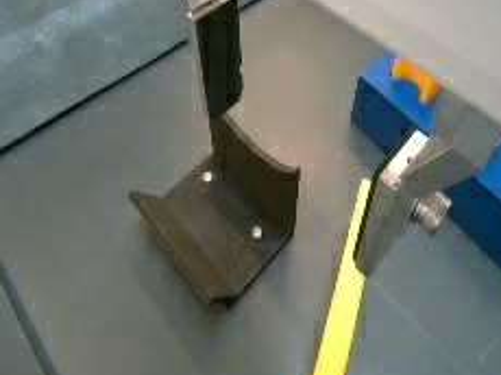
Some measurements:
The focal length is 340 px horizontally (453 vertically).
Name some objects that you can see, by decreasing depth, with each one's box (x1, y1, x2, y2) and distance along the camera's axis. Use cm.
- orange plastic part: [392, 57, 440, 105]; 36.9 cm
- blue block: [351, 52, 438, 153]; 36.7 cm
- black metal bracket: [131, 116, 301, 303]; 34.2 cm

